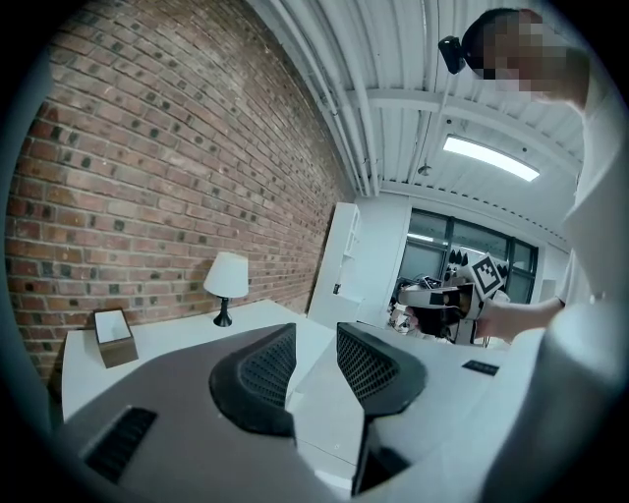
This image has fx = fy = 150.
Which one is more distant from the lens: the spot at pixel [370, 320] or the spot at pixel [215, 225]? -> the spot at pixel [370, 320]
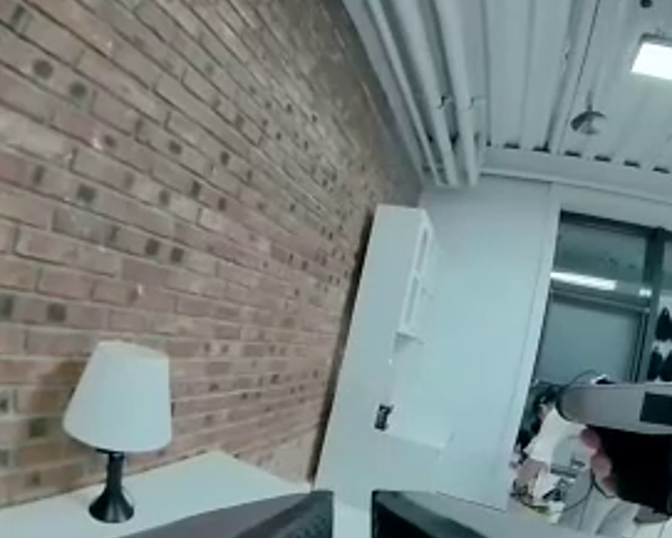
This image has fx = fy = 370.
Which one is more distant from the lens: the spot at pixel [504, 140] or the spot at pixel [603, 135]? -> the spot at pixel [504, 140]
